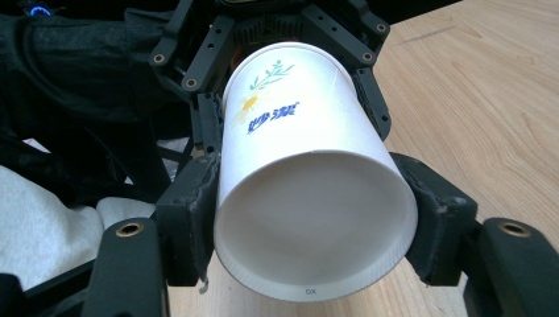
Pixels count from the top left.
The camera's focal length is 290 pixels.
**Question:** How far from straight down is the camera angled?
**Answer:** 49 deg

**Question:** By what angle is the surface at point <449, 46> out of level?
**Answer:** 0 deg

